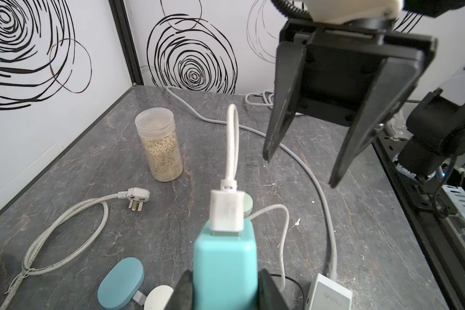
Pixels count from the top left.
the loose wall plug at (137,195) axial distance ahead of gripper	23 centimeters
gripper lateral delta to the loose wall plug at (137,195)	15 centimeters to the left
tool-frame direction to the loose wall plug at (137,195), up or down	down
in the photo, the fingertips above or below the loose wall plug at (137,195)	below
